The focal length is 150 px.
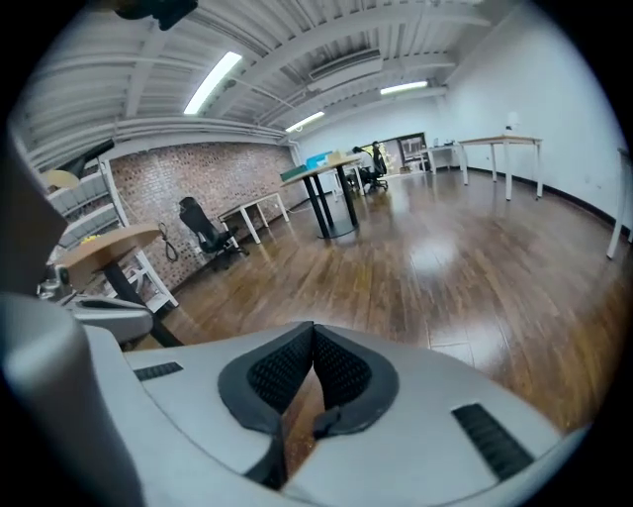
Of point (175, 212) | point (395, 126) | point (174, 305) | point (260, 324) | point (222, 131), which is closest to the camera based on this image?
point (260, 324)

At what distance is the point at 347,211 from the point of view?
266.1cm

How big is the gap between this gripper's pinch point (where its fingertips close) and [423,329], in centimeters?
70.1

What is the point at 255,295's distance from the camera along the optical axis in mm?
1208

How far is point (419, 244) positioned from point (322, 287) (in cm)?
84.2

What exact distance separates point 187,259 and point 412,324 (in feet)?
10.389

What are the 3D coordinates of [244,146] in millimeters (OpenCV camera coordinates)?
(-1902, -2999, 3651)

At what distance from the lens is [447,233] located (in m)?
0.999

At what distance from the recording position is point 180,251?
2160mm

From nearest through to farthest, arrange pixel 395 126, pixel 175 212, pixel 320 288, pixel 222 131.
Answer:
pixel 320 288, pixel 175 212, pixel 222 131, pixel 395 126

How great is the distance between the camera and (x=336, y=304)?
83.8cm

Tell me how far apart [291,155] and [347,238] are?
19.538ft

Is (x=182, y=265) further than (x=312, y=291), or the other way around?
(x=182, y=265)

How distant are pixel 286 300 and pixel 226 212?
98.34 inches

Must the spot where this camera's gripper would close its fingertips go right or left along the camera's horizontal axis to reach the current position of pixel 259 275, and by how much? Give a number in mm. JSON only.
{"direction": "left", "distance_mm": 530}

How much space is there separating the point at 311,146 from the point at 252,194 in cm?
352.4

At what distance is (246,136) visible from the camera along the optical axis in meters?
3.659

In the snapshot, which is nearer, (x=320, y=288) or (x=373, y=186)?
(x=320, y=288)

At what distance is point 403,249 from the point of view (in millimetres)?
1071

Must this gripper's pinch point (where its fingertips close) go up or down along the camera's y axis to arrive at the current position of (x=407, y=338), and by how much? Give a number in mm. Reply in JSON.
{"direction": "down", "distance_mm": 320}

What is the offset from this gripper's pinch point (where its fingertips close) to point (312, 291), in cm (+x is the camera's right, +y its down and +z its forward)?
(1.8, 24.2, 91.7)

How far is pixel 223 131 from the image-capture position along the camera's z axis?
2795 millimetres

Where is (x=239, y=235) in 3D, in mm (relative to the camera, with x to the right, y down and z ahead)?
(-1689, -339, 3396)

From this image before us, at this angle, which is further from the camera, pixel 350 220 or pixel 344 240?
pixel 350 220

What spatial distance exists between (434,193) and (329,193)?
4.435m

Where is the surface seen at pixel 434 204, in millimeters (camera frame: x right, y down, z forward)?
(1632, -589, 1597)

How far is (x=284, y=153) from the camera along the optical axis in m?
5.452
